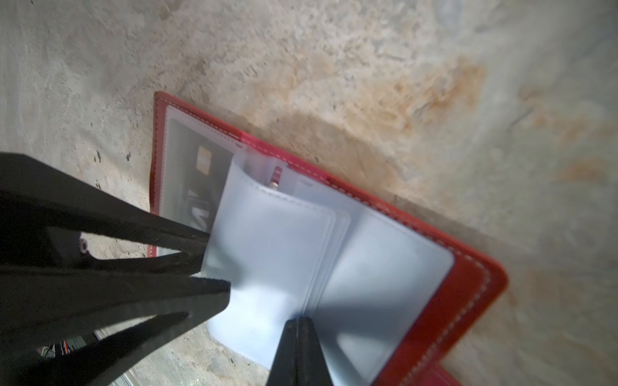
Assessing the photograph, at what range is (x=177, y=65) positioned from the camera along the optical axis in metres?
0.112

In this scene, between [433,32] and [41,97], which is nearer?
[433,32]

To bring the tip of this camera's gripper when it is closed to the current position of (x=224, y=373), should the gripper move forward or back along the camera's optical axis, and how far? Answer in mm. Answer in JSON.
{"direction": "forward", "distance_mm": 52}

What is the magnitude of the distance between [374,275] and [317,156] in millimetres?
47

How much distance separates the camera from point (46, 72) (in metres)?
0.194

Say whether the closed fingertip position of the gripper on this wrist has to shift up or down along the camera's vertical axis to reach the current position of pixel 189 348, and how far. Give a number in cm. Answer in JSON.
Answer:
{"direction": "down", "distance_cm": 4.9}

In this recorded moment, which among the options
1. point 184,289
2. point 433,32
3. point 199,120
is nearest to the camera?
point 433,32

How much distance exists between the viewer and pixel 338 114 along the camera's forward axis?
0.253 ft

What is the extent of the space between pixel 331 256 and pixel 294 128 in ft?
0.163

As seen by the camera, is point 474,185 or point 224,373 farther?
point 224,373

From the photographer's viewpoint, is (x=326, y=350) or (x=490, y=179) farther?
(x=326, y=350)

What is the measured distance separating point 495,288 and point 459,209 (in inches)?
0.94

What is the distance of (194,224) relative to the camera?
0.419 ft

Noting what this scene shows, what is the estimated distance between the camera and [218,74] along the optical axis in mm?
100

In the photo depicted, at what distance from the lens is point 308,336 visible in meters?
0.081

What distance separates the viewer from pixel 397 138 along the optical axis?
0.227 ft

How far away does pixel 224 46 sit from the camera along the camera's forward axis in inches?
3.76

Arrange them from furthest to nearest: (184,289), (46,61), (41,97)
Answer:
(41,97), (46,61), (184,289)

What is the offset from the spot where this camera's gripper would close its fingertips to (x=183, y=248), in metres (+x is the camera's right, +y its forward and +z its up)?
(-0.055, 0.012, 0.032)

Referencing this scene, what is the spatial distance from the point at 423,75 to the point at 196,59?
10.0 centimetres

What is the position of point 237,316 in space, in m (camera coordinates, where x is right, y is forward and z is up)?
(-0.031, 0.111, -0.052)

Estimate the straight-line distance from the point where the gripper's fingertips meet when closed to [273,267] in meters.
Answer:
0.028

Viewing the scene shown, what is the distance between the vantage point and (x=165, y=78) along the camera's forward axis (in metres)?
0.118

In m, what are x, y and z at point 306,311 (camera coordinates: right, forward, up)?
(0.004, 0.093, -0.041)

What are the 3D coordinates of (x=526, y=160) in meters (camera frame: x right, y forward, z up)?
(0.059, 0.056, 0.012)

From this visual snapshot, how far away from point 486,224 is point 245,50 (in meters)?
0.105

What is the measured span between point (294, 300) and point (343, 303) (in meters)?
0.021
